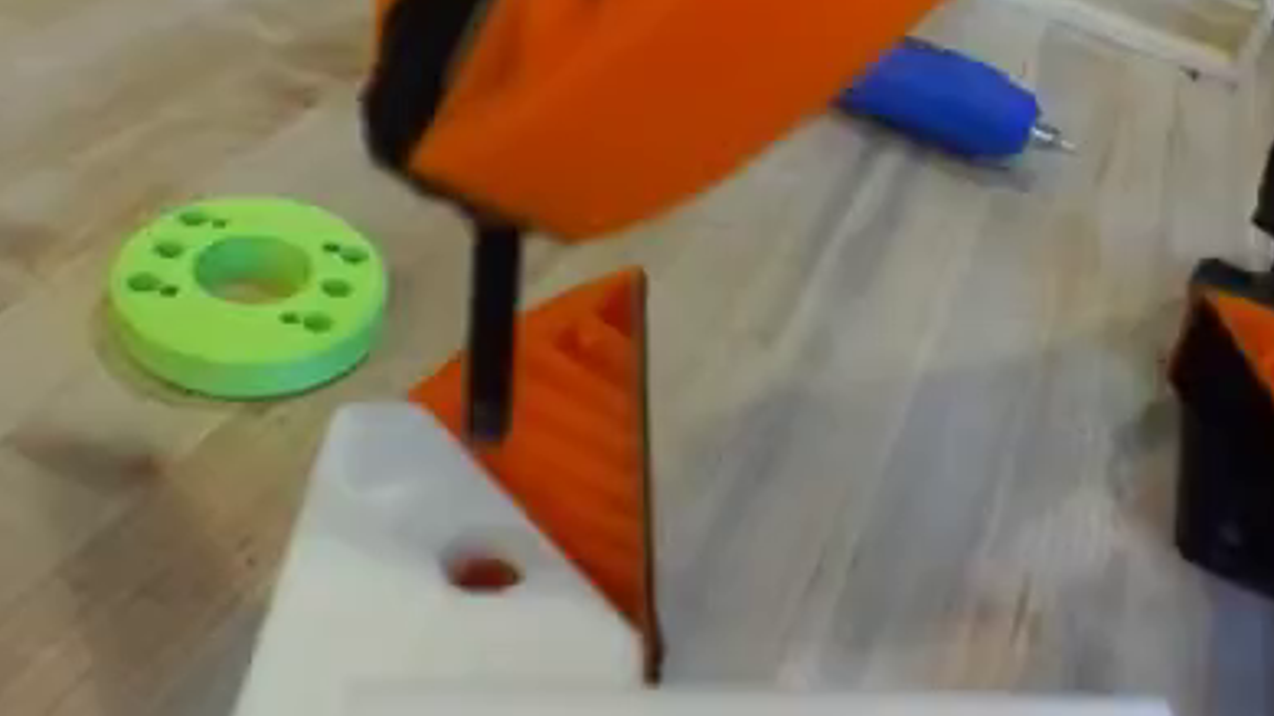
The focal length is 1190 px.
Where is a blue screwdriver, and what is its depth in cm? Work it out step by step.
Location: (929, 93)
Edge pixels: (945, 147), (976, 61)
Span in the image = sqrt((976 - 945)^2 + (147 - 61)^2) = 91 px
Physical span: about 4.5 cm
Depth = focal length * physical span / span in the image = 1190 * 4.5 / 91 = 58.8 cm
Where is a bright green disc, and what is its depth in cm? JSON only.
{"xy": [246, 279], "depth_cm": 42.6}
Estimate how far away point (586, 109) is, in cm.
10.1
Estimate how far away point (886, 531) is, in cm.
39.5
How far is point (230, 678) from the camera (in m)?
0.309
